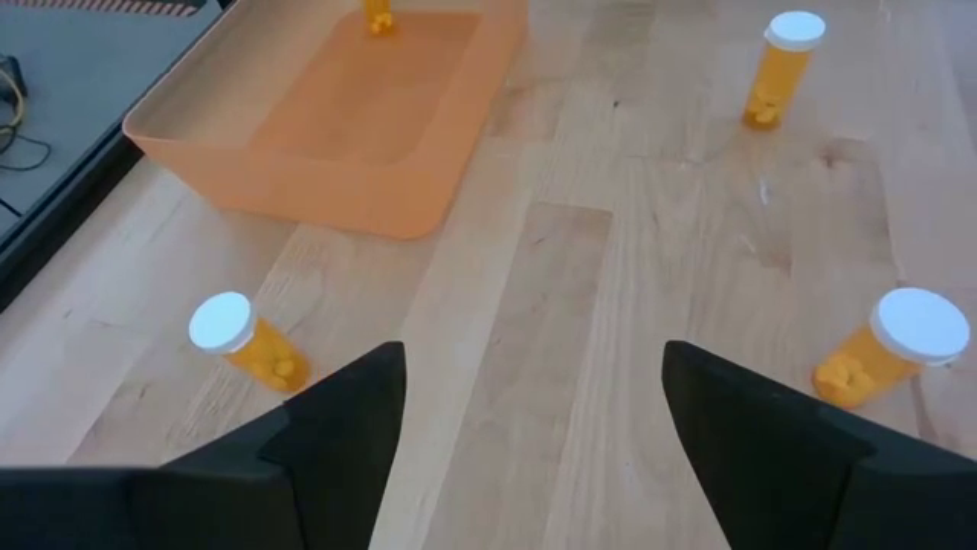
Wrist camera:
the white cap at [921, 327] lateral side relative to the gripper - right
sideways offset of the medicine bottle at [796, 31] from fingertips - 14.7 cm right
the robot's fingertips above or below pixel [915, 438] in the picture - above
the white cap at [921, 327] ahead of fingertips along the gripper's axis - 5.2 cm
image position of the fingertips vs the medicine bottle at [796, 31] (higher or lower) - lower
